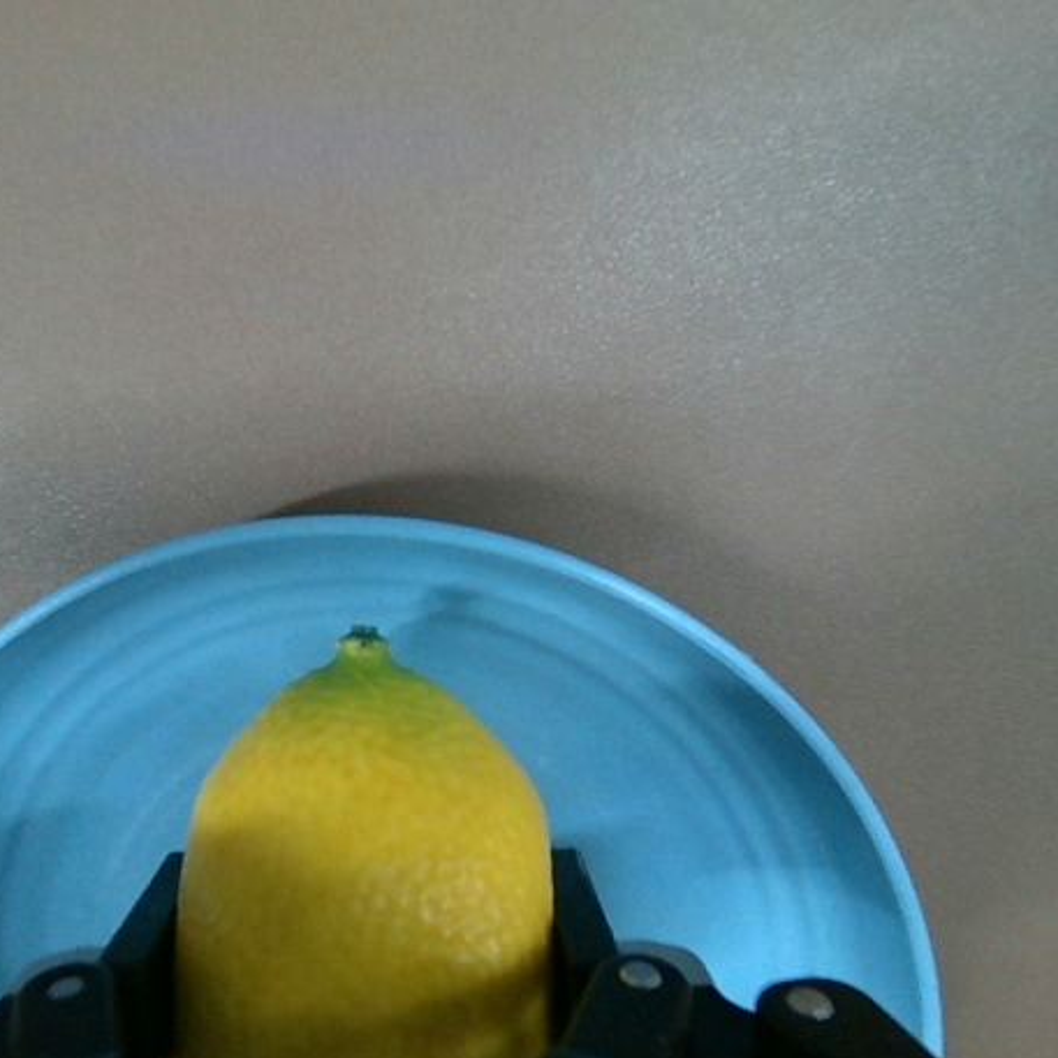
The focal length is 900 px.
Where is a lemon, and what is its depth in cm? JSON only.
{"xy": [364, 908], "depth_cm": 11.2}
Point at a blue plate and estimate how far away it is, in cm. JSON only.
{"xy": [24, 809], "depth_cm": 16.4}
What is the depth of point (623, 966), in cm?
11.7
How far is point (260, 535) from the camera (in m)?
0.141
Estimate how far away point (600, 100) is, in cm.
14.9
